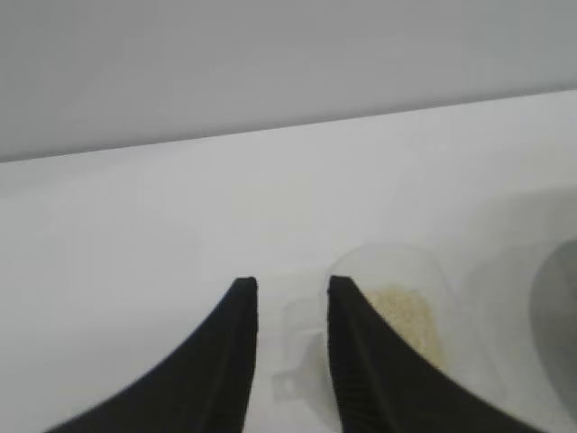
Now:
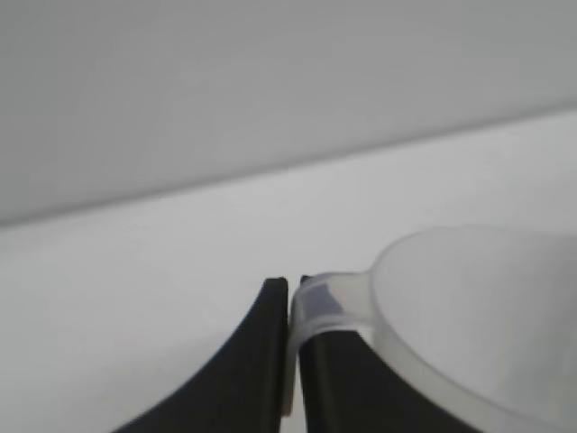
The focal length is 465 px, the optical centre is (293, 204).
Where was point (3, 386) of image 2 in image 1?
[86, 259]
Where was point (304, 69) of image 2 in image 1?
[328, 31]
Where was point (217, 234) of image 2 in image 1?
[246, 164]
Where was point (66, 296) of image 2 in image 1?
[128, 201]
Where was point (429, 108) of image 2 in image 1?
[434, 73]
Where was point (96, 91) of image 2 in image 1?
[157, 38]
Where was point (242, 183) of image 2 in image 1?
[268, 125]
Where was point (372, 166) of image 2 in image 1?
[379, 119]
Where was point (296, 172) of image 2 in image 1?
[314, 120]
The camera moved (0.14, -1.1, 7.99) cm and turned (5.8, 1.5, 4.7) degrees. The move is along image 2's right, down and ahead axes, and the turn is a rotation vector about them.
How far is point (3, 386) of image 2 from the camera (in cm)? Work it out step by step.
Match in image 1: (86, 259)
Lens distortion: small
Corrected for the turn = (86, 259) rotated by (-5.8, -1.5, -4.7) degrees = (74, 326)
Disparity in x = 74 - 3 = 71 px
Pixels from centre = 74 - 293 = -219 px
Depth = (focal length * move right - pixels from centre * move ahead) / disparity = (465 * 0.14 - (-219) * 7.99) / 71 = (65.1 - (-1749.81)) / 71 = 1814.91 / 71 = 25.6 cm
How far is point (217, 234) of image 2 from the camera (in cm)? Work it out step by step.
Match in image 1: (246, 164)
Lens distortion: small
Corrected for the turn = (246, 164) rotated by (-5.8, -1.5, -4.7) degrees = (233, 216)
Disparity in y = 216 - 234 = -18 px
Pixels from centre = 216 - 204 = 12 px
Depth = (focal length * move down - pixels from centre * move ahead) / disparity = (465 * (-1.1) - 12 * 7.99) / (-18) = (-511.5 - 95.88) / (-18) = -607.38 / (-18) = 33.7 cm
